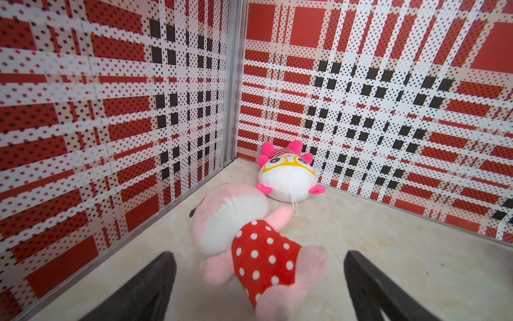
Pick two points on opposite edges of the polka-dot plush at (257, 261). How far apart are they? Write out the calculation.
Real size ≈ 7.1 cm
Endpoints: (236, 275), (291, 240)
Apparent size = √((291 - 236)² + (275 - 240)²) = 65 px
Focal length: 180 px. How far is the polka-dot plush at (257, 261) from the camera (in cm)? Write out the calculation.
Distance = focal length · real size / apparent size = 180 · 7.1 / 65 = 19.7 cm
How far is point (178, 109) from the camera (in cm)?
34.6
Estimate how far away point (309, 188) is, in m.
0.377
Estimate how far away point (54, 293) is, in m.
0.197
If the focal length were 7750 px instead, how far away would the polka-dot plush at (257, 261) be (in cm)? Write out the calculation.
Distance = focal length · real size / apparent size = 7750 · 7.1 / 65 = 846.5 cm
